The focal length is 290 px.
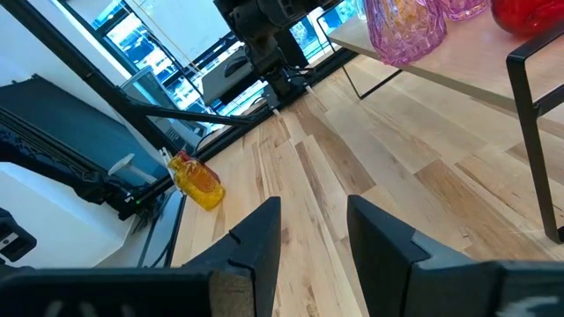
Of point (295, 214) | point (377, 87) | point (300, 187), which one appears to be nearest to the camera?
point (295, 214)

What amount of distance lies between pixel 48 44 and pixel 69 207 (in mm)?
2800

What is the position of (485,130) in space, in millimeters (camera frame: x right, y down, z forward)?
(246, -35, 355)

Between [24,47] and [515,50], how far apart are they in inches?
160.00

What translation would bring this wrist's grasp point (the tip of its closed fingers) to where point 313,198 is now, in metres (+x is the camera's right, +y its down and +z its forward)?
(0.028, 0.044, 0.341)

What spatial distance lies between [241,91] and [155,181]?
0.478 metres

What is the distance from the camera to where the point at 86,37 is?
10.381 ft

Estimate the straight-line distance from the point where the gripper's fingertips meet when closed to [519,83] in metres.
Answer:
0.144

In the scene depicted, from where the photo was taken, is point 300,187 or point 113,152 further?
point 113,152

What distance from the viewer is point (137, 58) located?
11.175 feet

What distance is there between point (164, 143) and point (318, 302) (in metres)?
0.641

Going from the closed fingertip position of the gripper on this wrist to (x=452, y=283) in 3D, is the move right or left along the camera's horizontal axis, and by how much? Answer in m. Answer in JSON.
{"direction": "right", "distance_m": 0.017}

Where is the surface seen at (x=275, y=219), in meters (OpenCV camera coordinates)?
(-0.004, 0.018, 0.085)

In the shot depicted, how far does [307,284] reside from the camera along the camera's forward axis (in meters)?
0.343

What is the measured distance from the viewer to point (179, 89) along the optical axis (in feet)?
11.728

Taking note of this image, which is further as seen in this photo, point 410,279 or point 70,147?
point 70,147

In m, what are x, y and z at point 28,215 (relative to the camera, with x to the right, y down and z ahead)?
(-2.427, 0.525, 2.638)

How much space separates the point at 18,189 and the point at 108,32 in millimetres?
1911

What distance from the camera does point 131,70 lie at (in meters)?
3.427

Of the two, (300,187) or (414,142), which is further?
(300,187)

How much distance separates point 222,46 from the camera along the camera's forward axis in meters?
3.333

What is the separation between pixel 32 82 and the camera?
2899mm

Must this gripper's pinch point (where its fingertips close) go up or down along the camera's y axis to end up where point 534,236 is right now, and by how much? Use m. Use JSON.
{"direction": "down", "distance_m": 0.049}

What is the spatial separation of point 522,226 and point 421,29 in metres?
0.203

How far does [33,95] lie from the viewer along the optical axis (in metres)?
2.800

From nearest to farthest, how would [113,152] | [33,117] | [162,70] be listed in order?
[33,117]
[113,152]
[162,70]

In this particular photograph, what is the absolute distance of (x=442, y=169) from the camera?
34.9 cm
